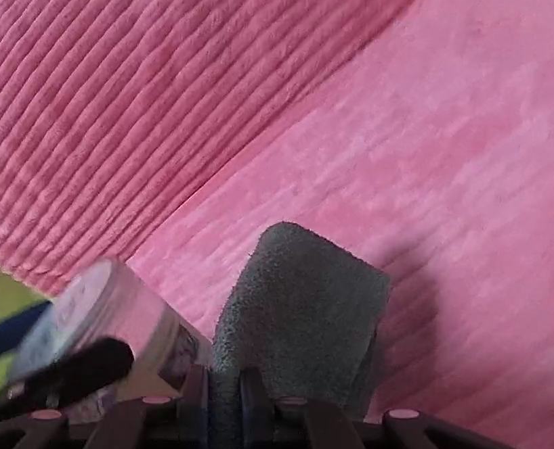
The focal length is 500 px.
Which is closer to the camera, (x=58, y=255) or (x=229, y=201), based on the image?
(x=229, y=201)

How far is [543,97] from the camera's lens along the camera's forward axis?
27.3 cm

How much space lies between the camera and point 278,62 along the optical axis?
1.645ft

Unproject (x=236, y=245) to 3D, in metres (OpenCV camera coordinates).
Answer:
(-0.034, 0.018, 0.427)

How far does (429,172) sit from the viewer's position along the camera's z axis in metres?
0.309

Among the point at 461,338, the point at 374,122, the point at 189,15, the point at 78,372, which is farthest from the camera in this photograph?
the point at 189,15

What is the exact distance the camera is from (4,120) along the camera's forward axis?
494 millimetres

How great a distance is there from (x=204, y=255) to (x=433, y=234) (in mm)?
237

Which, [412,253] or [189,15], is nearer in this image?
[412,253]

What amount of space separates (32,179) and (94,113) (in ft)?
0.373

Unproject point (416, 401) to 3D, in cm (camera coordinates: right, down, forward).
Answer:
(6.2, 7.5, 20.6)

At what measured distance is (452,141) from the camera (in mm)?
314

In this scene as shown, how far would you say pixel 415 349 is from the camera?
0.226m

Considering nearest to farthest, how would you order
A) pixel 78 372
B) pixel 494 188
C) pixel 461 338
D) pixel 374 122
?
pixel 78 372
pixel 461 338
pixel 494 188
pixel 374 122

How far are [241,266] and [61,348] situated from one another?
0.213 metres

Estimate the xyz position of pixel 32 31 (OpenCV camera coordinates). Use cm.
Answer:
(-24.7, -20.7, 45.9)

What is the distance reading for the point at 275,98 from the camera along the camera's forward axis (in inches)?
20.49

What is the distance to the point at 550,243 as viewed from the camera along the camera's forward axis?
0.678ft

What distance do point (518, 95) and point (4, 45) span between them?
483 mm

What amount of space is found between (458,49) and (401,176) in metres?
0.144

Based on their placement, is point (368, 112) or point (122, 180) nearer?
point (368, 112)

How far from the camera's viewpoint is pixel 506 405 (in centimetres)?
17.2

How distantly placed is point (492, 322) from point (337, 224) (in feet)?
0.515
